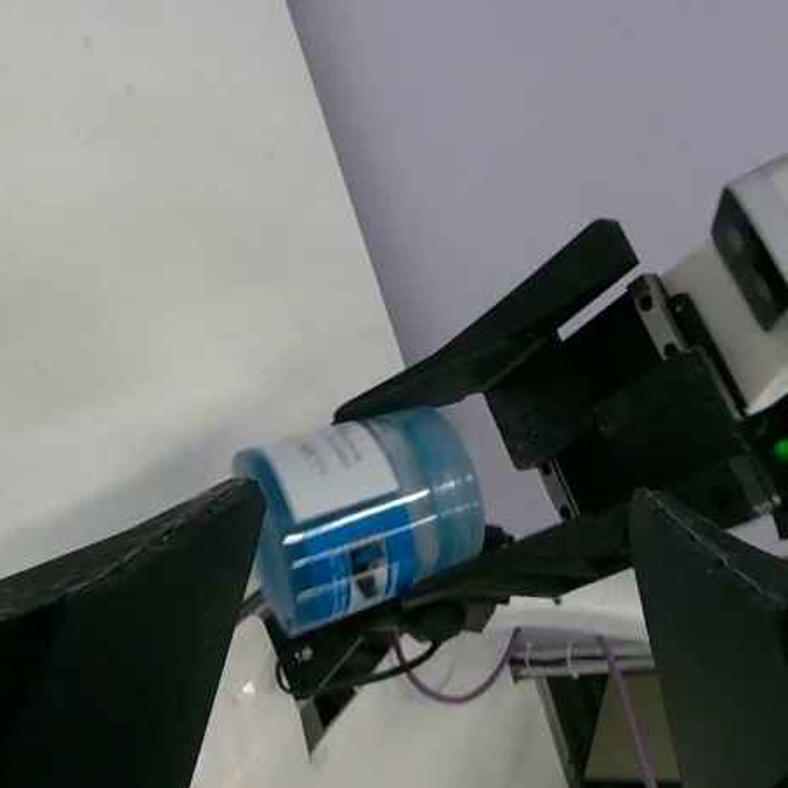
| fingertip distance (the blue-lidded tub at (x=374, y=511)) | 7 cm |
